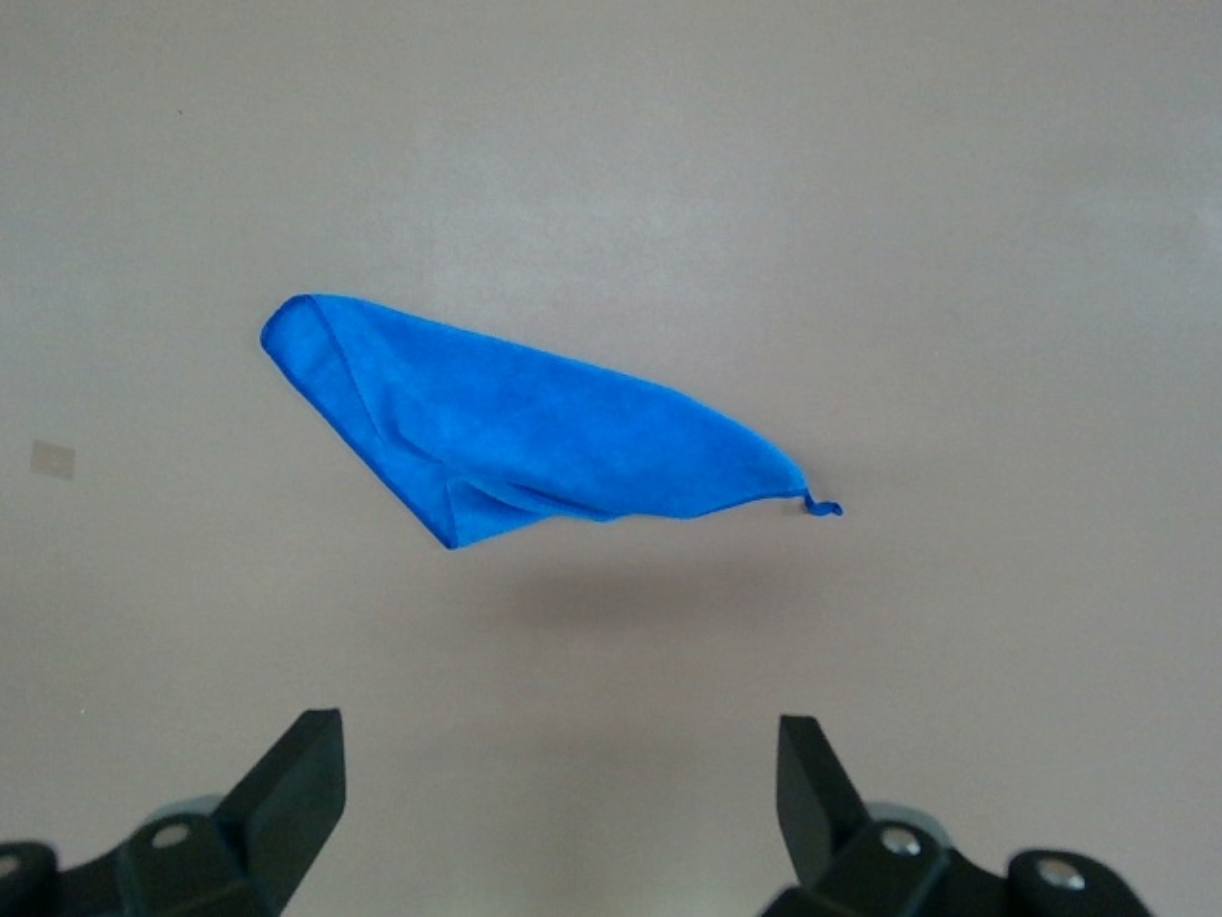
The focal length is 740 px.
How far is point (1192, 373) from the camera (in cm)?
53.9
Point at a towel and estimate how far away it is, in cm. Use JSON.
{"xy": [493, 434], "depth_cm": 52.9}
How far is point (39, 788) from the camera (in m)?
0.566
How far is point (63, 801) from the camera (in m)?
0.569
